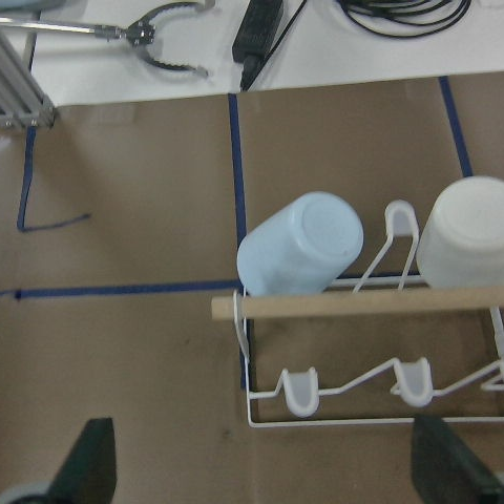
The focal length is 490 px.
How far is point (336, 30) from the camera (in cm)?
68.2
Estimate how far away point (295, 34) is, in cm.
68.7
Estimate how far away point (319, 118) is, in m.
0.543
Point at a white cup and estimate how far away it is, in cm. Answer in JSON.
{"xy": [305, 246], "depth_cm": 32.8}
